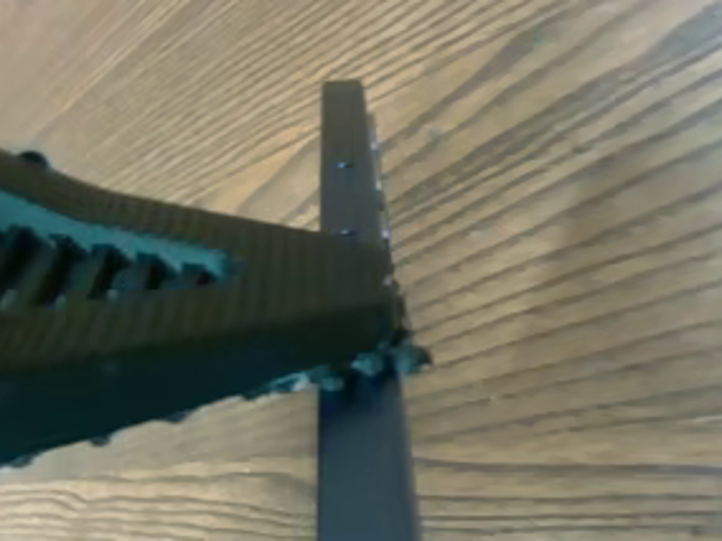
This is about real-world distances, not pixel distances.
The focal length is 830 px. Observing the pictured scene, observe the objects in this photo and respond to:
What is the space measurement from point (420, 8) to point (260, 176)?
9.9 cm

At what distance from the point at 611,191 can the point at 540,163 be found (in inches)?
1.02

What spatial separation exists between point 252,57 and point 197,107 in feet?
0.15

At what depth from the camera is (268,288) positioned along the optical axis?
0.07 meters

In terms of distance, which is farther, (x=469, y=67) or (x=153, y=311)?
(x=469, y=67)

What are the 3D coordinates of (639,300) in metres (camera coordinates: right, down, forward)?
(0.075, 0.008, 0.220)

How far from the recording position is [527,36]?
0.825 feet

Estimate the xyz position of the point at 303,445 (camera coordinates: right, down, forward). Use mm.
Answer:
(-22, 69, 319)

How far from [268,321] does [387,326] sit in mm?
12

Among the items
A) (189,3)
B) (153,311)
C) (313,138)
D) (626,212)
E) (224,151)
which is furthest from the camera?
(189,3)

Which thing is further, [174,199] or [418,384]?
[174,199]

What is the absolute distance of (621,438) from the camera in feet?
0.73

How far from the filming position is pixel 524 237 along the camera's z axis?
0.814ft

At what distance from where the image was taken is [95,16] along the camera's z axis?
1.508 feet

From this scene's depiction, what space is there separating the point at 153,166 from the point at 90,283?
34.1 cm

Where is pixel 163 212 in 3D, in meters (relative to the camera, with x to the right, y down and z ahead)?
(-0.020, -0.006, 0.086)

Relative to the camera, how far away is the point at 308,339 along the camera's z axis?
7.2cm

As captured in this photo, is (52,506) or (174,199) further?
(52,506)

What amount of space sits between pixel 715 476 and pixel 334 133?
0.447ft

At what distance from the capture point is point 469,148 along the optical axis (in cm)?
26.6

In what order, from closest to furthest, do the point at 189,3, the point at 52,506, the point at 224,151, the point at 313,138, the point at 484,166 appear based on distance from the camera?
the point at 484,166 < the point at 313,138 < the point at 224,151 < the point at 189,3 < the point at 52,506

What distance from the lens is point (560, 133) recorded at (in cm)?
24.1

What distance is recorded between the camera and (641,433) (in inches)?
8.56
